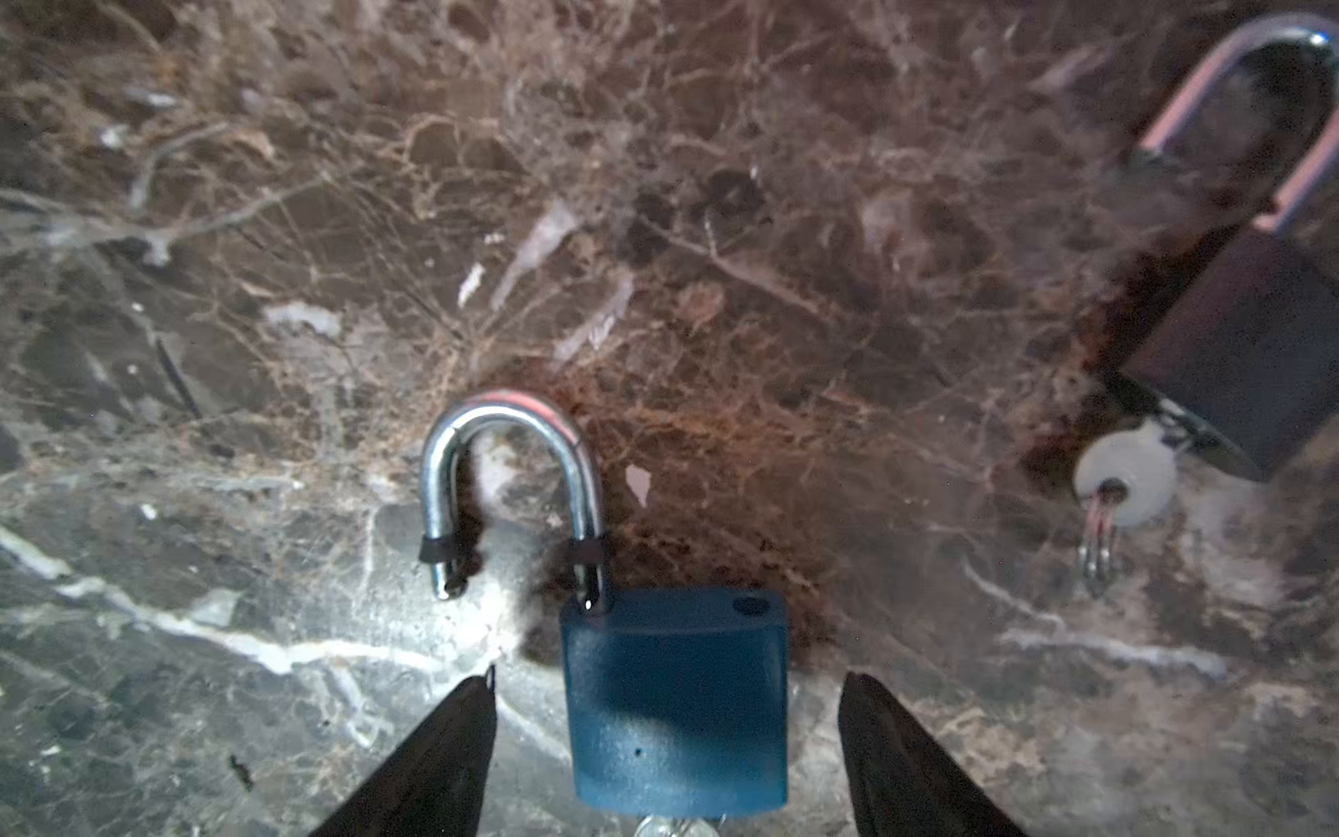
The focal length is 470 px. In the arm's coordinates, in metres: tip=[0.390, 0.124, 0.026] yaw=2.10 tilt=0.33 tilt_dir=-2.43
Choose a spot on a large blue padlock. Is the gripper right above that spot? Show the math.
Large blue padlock: at (671, 655)
Spot straight below the gripper: (659, 703)
Error right in the image ≈ 0.003 m
Error up in the image ≈ 0.012 m
Image right, in the arm's axes = (cos(yaw), sin(yaw)) = (cos(2.10), sin(2.10)) = (-0.505, 0.863)
Image up, in the arm's axes = (-sin(yaw), cos(yaw)) = (-0.863, -0.505)
Move = error right × image right + error up × image up = 0.003 × (-0.505, 0.863) + 0.012 × (-0.863, -0.505) = (-0.012, -0.003) m
Goal = tip + move = (0.390, 0.124) + (-0.012, -0.003) = (0.378, 0.121) m
Distance to move = √((-0.012)² + (-0.003)²) = 0.012 m
Lined up (within 0.02 m)? 0.012 < 0.02, so yes
